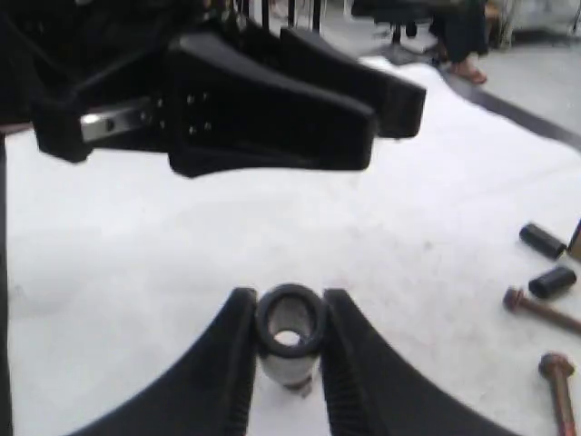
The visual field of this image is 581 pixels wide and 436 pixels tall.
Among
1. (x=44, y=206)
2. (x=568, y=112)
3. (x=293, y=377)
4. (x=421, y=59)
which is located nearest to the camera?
(x=293, y=377)

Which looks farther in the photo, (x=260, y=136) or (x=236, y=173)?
(x=236, y=173)

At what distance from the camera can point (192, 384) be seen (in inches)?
2.88

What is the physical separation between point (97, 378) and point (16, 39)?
0.21 meters

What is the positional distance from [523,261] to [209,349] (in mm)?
362

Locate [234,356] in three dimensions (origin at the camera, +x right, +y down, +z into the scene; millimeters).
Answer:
(-10, 29, 83)

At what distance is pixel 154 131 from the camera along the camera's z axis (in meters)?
0.17

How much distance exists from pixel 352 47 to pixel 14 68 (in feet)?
10.36

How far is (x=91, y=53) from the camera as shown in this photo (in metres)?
0.18

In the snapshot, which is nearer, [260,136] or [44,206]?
[260,136]

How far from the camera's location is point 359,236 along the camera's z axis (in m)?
0.40

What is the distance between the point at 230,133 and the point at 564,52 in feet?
12.33

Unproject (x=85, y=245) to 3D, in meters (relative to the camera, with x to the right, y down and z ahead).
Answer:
(-0.175, 0.041, 0.385)

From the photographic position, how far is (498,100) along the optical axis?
0.66 meters

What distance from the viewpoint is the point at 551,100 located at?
247.7cm

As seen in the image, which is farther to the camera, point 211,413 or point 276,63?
point 276,63

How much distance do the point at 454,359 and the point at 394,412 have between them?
263 millimetres

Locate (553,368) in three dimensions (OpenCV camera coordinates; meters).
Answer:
(0.165, 0.106, 0.282)

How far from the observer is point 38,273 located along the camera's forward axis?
35.6 cm

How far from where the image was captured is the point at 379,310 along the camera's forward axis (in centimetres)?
33.2

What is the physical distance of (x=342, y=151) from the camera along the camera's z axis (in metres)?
0.15

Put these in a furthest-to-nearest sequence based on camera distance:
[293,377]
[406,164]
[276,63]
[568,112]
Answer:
[568,112] > [406,164] > [276,63] > [293,377]

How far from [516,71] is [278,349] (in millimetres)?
3223
